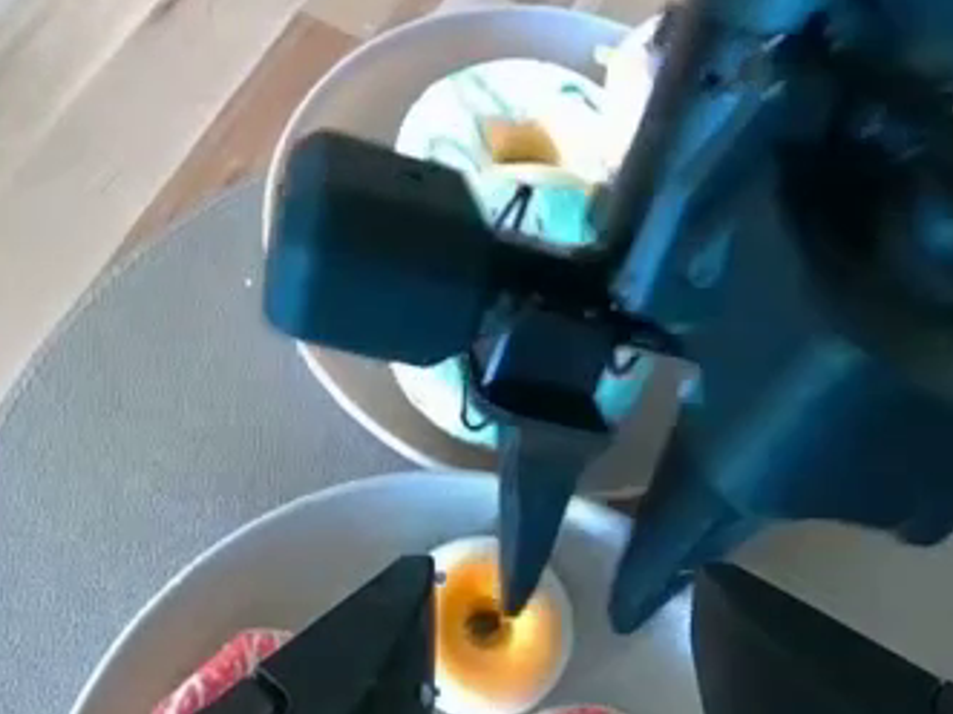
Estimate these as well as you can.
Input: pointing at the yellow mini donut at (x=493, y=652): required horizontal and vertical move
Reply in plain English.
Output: The gripper is lined up with the yellow mini donut at (x=493, y=652) once it moves 1.2 centimeters to the left and 8.3 centimeters down.
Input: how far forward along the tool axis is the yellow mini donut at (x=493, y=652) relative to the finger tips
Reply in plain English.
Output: Along the tool axis, the yellow mini donut at (x=493, y=652) sits beyond the tool tip by 12.2 centimeters.
